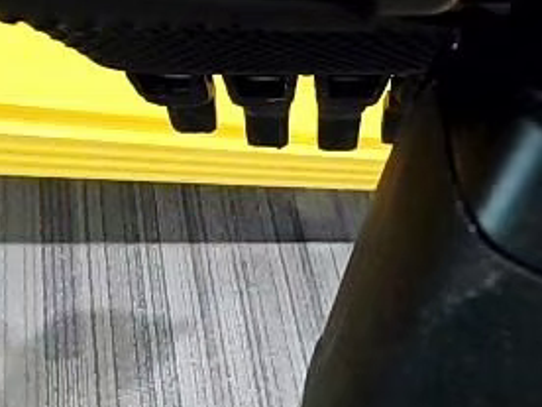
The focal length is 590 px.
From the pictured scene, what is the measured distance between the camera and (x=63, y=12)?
0.208ft

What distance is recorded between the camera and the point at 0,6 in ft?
0.206

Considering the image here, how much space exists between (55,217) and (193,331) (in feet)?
0.506

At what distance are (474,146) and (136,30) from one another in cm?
4.2

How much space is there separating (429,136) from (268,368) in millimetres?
479

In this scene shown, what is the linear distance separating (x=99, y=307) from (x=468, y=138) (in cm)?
48.1

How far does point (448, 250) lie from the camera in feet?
0.202

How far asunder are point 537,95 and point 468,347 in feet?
0.091

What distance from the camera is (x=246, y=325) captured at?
533mm

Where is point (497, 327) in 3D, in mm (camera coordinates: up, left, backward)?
(-13, -24, -61)

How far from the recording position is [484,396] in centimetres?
6.5

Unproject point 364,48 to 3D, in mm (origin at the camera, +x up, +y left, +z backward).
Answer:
(19, -12, -73)

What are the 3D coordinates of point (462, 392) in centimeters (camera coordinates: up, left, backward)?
(-2.1, -2.1, -6.5)

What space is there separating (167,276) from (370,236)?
1.559 feet

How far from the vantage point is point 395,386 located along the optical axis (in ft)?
0.222

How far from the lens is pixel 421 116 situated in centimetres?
6.9

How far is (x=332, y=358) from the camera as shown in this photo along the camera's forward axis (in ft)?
0.251

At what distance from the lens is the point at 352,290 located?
7.5cm
